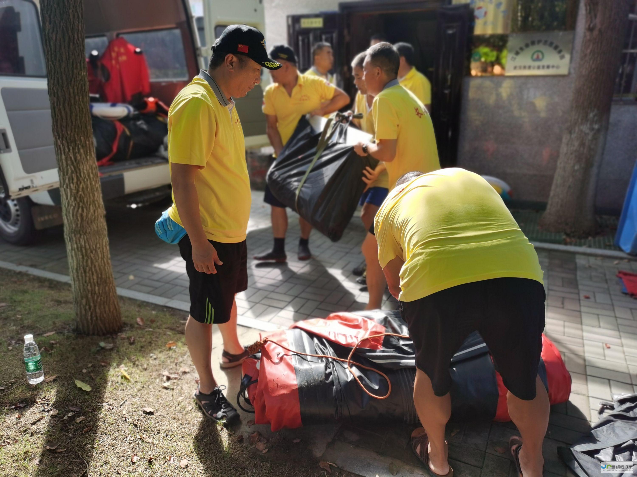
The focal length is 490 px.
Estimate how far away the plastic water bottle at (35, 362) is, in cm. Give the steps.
Edges: (27, 334), (36, 384)
Actual span ≈ 30.1 cm
Apparent span = √((36 − 27)² + (384 − 334)²) = 51 px
Depth = focal length × actual span ÷ apparent span = 490 × 30.1 ÷ 51 = 289.2 cm
